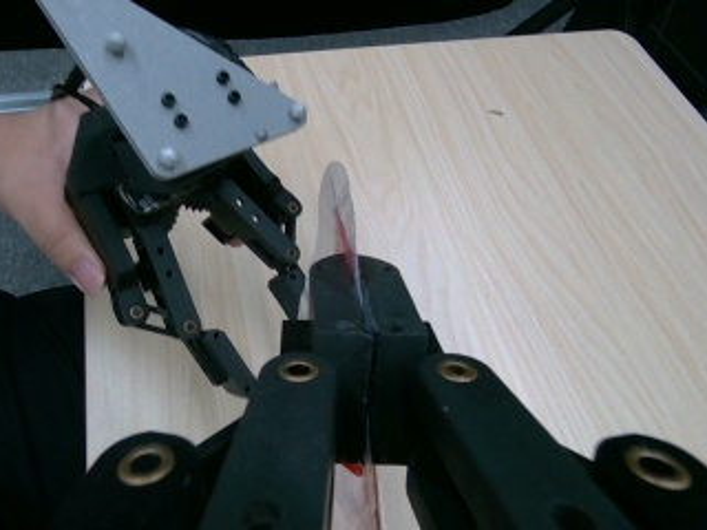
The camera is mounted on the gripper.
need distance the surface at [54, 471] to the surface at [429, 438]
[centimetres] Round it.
Around 37 centimetres
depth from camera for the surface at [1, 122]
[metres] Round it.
Around 0.22 metres
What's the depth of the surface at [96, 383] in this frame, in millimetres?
Around 292 millimetres
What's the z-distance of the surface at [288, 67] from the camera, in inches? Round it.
Around 18 inches
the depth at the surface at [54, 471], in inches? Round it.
Around 13 inches
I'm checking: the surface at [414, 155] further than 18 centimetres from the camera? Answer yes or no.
Yes
